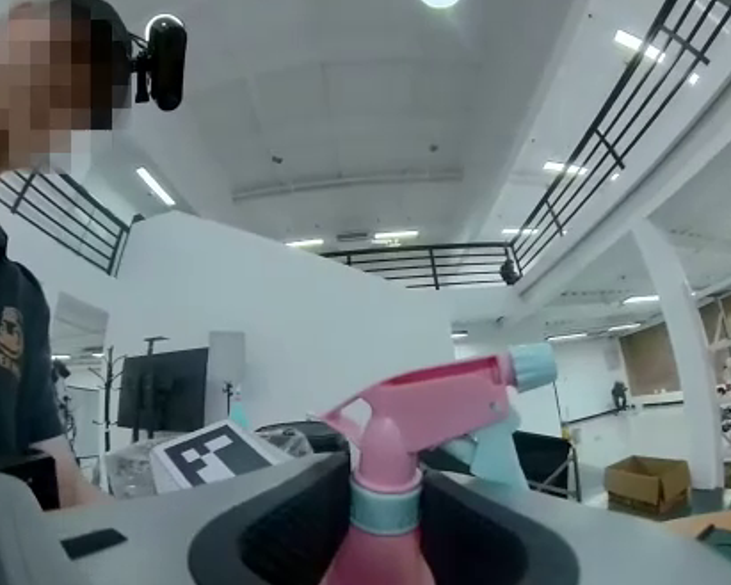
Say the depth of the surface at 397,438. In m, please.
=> about 0.079 metres
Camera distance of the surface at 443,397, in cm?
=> about 8.3 centimetres
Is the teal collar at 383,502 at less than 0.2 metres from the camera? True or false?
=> true
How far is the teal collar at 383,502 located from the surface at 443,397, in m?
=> about 0.040 metres
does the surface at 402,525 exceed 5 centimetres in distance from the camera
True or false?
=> true
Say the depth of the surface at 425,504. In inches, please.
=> about 2.7 inches
